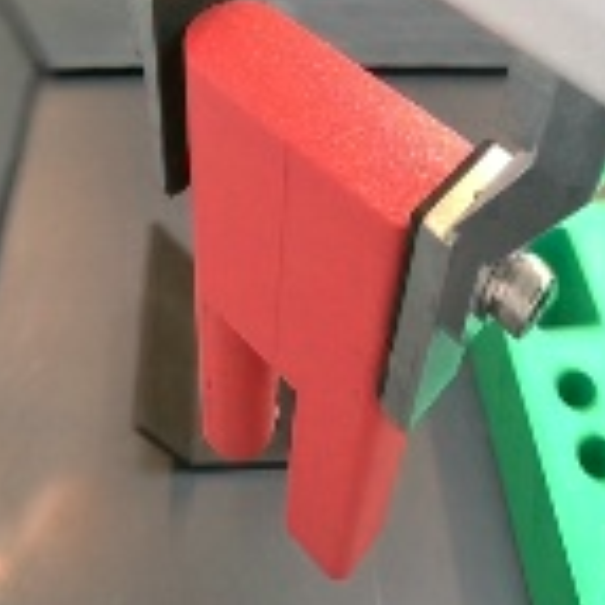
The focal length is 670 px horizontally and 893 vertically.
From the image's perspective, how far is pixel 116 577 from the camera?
340 mm

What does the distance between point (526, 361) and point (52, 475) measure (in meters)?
0.27

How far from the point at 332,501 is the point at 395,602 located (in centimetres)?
19.5

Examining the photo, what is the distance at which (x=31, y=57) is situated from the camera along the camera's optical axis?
1.839 ft

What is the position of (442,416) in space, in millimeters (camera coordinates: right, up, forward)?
(83, -52, 403)

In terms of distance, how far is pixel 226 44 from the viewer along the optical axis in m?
0.14

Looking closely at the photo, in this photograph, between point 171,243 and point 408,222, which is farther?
point 171,243

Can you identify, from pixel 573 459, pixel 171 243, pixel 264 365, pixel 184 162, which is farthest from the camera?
pixel 171 243

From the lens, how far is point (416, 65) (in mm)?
574

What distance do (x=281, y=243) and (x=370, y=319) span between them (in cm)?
2.3

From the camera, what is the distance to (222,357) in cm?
18.4

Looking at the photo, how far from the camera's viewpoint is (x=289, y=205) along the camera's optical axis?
133 mm

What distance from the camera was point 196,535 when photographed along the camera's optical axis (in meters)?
0.36

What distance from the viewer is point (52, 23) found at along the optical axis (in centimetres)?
58.7

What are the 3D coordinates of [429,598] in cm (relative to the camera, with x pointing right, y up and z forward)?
(6.7, -11.7, 34.4)

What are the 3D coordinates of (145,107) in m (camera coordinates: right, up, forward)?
(-0.128, 0.118, 0.545)

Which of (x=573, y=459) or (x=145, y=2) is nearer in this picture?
(x=145, y=2)

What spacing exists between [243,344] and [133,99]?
1.357 ft

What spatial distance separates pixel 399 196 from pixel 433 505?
27.9 cm

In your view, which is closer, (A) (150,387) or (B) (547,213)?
(B) (547,213)

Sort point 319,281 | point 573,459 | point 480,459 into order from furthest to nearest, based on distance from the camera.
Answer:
point 480,459
point 573,459
point 319,281

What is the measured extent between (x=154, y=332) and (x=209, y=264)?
0.756ft

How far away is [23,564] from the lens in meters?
0.34
